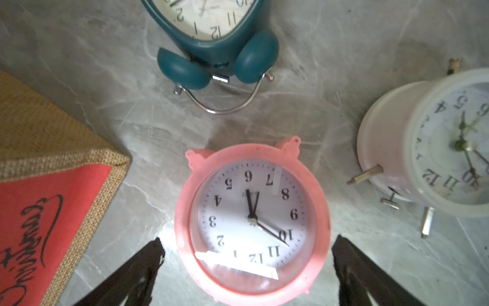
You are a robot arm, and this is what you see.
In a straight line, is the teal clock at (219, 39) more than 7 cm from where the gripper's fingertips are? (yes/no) Yes
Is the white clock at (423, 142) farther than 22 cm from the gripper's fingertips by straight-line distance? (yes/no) No
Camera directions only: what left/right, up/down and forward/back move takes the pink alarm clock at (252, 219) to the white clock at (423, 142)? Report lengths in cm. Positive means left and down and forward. -11.0, -4.9, -0.9
